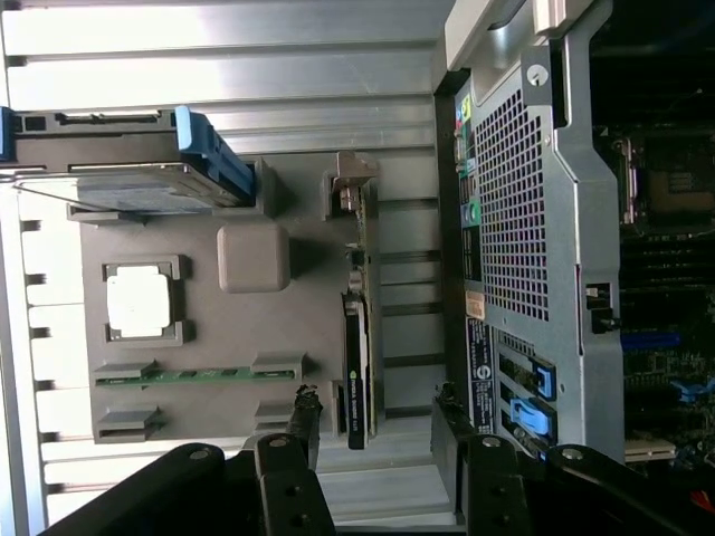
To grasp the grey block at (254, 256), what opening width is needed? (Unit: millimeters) 29 millimeters.
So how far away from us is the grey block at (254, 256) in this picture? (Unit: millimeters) 185 millimeters.
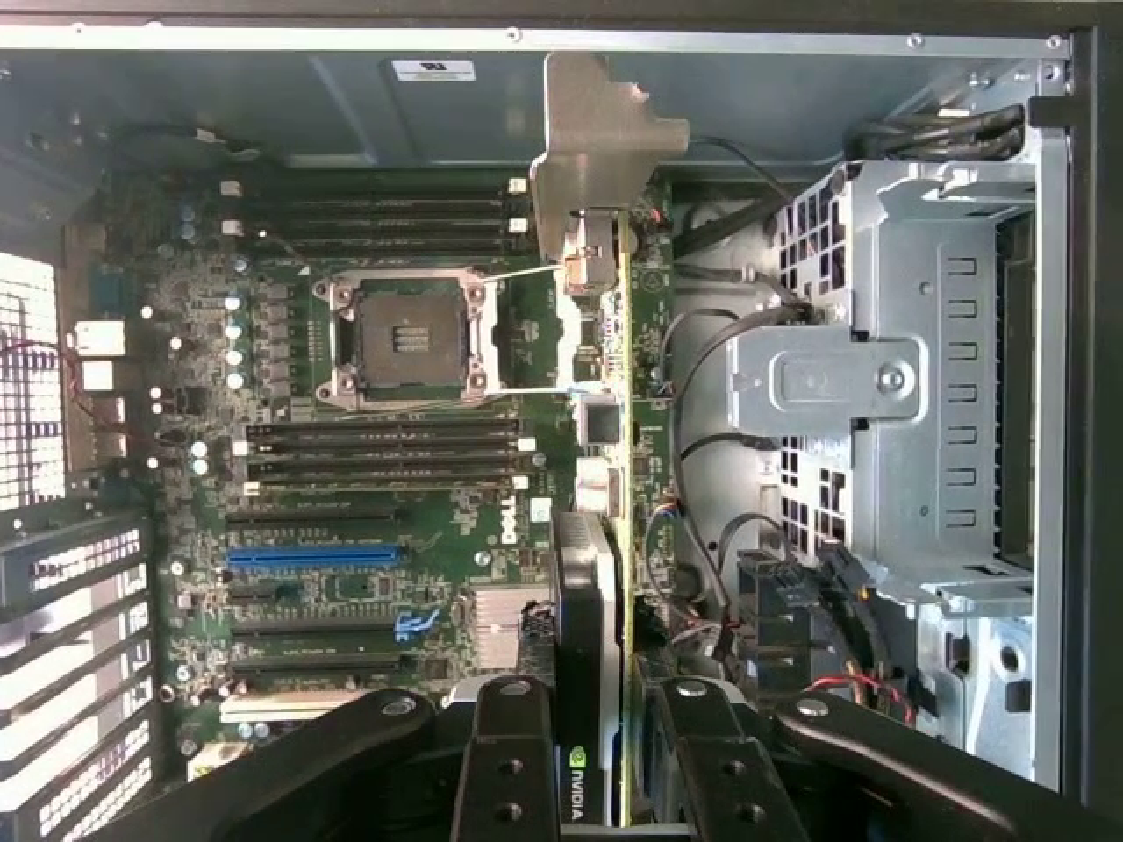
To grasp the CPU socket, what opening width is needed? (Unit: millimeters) 85 millimeters.
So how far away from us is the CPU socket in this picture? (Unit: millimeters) 372 millimeters.
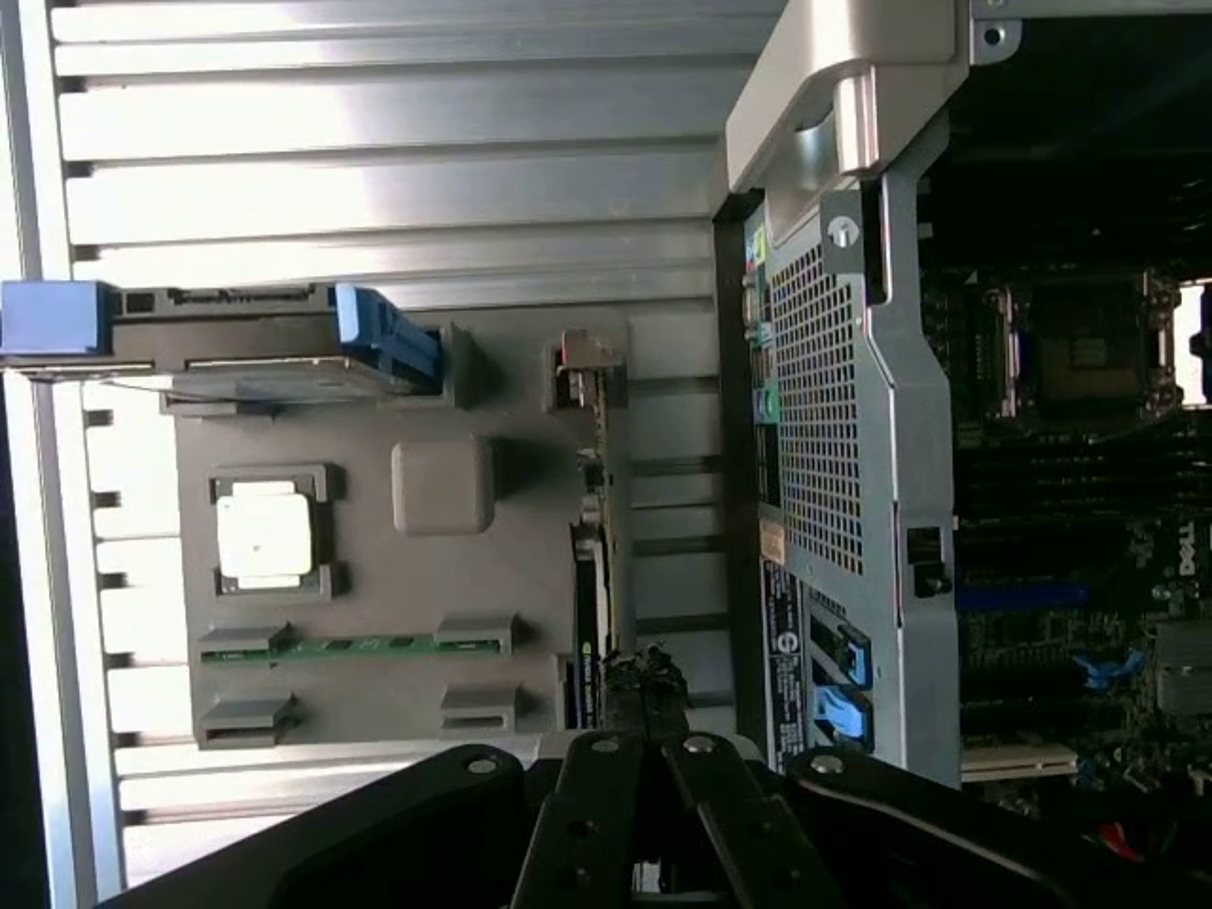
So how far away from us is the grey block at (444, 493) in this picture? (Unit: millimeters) 222 millimeters.
